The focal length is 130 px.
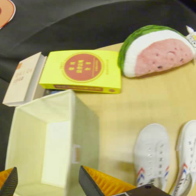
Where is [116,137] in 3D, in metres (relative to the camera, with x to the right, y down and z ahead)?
(0.057, 0.122, 0.343)

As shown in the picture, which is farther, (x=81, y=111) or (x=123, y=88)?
(x=123, y=88)

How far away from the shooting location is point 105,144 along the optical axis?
342mm

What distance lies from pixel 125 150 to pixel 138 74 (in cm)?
25.4

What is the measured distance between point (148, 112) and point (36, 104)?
1.029 feet

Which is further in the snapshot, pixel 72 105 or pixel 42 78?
pixel 42 78

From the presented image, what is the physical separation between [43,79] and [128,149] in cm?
35.5

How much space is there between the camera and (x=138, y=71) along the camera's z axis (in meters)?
0.375

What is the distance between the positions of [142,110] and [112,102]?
0.325 ft

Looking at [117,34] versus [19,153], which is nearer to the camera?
[19,153]

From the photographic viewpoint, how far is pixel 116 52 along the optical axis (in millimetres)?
435

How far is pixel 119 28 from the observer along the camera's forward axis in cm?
48.4

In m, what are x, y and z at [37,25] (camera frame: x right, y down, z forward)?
(-0.221, -0.385, 0.438)

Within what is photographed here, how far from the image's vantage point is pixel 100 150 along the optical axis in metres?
0.336

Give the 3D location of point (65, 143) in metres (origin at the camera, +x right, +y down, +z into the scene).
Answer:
(-0.099, 0.167, 0.377)

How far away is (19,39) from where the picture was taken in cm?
48.3

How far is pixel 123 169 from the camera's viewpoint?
290 millimetres

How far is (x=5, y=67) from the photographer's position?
2.010 ft

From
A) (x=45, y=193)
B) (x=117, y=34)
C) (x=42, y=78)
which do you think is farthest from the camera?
(x=117, y=34)

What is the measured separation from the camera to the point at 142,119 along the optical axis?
1.133ft

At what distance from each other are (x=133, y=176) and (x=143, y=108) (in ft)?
0.700

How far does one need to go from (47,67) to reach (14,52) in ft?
1.068

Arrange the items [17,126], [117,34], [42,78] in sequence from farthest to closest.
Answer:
[117,34], [42,78], [17,126]
